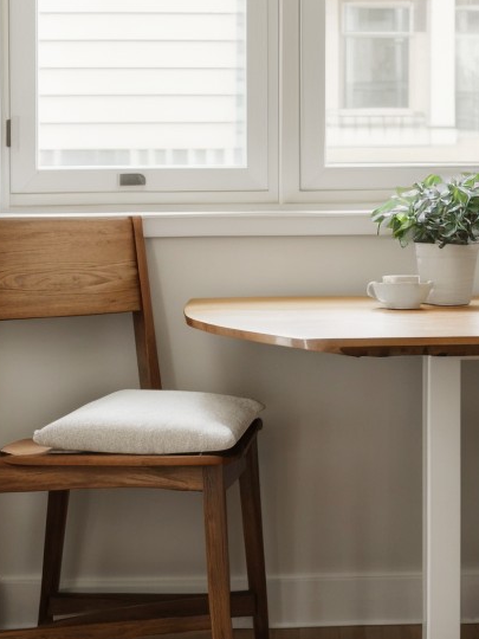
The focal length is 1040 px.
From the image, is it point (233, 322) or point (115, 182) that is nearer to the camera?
point (233, 322)

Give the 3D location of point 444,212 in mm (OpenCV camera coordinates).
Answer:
(410, -214, 2056)

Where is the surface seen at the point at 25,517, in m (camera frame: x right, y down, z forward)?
(-0.51, 0.47, 2.54)

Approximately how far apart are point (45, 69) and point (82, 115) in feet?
0.46

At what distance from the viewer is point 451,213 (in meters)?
2.06

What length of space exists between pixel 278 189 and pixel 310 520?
0.81 meters

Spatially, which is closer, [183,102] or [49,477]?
[49,477]

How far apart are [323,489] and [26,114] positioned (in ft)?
3.77

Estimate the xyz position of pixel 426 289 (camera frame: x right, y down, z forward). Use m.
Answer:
(0.37, -0.06, 2.06)

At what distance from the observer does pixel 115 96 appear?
8.31ft

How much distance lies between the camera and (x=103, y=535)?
99.9 inches

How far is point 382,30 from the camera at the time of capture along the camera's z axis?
2.52 m

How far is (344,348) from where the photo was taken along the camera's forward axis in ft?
5.16

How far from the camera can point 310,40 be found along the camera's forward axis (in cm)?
250

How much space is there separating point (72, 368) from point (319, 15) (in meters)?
1.03

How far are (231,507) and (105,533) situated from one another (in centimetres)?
31

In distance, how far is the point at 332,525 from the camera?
2520 mm

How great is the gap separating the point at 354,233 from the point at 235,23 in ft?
1.94

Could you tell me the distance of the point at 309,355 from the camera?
8.20ft

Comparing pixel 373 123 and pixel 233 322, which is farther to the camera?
pixel 373 123

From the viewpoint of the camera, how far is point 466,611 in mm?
2521
